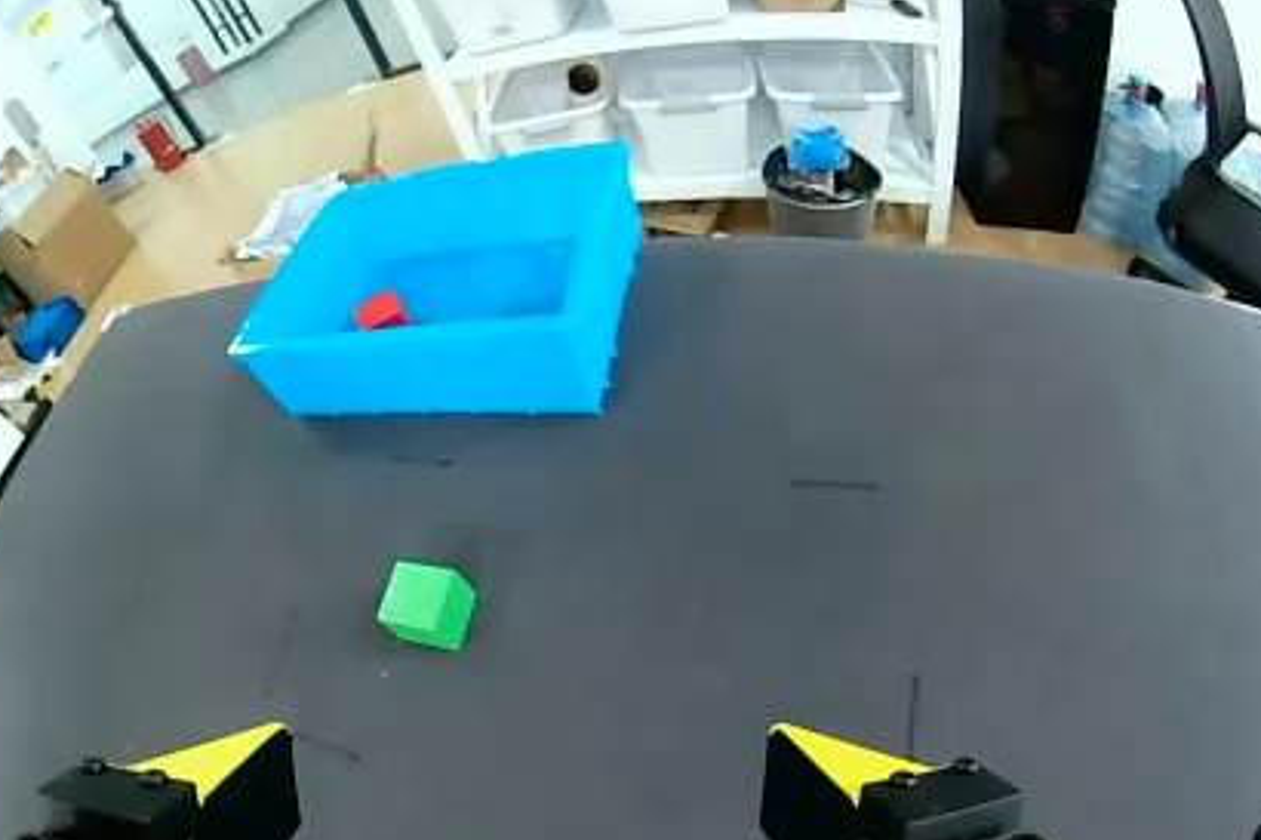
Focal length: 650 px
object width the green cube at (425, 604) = 0.04 m
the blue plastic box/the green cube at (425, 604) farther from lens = the blue plastic box
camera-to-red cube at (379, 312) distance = 0.39 m
